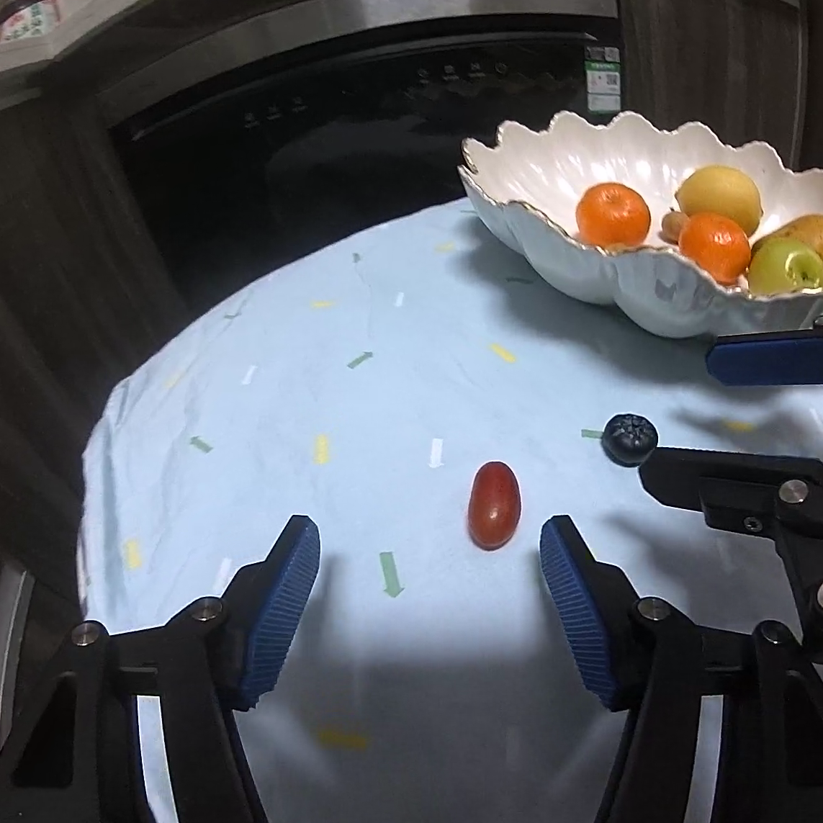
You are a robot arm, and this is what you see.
Which lies at the greater depth: the scalloped white bowl or the green apple?
the scalloped white bowl
Please tell me how long the red oval fruit at pixel 493,506 is. Measure in cm.
about 3.0cm
